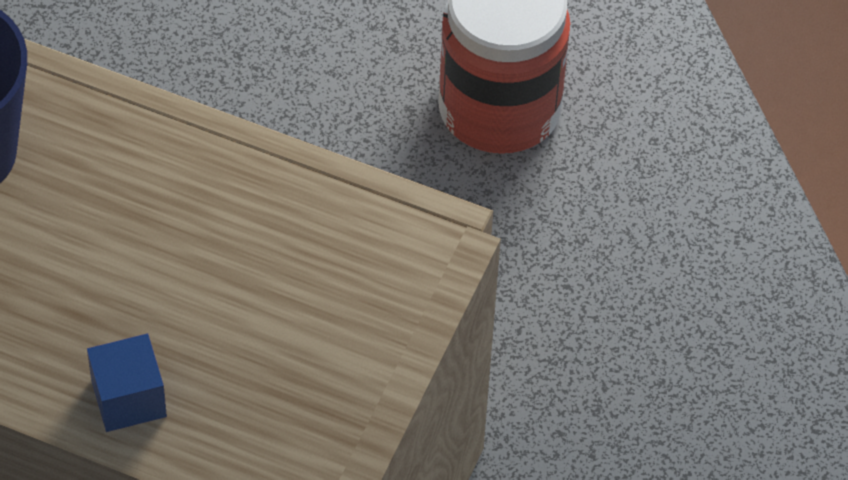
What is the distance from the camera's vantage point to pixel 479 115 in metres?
1.701

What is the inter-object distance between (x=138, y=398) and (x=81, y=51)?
0.441 m

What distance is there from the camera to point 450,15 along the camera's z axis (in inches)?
65.50

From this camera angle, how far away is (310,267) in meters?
1.443

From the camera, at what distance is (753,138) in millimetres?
1745

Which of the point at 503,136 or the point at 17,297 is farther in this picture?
the point at 503,136

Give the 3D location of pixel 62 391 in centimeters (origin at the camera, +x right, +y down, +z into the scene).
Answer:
(-16.9, 7.1, 140.2)

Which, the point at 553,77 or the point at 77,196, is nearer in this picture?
the point at 77,196

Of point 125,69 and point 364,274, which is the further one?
point 125,69

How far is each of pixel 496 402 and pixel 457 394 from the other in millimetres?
155

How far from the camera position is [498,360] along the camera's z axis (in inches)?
65.31

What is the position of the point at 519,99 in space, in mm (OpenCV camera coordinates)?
(54, -79, 1685)

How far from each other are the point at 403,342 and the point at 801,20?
4.509 ft

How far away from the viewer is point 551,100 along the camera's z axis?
1.706 meters

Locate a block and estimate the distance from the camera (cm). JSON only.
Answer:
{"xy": [127, 382], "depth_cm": 137.2}

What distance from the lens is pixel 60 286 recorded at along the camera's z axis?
1434mm

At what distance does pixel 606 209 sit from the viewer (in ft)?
5.629

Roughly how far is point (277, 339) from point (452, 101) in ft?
1.075
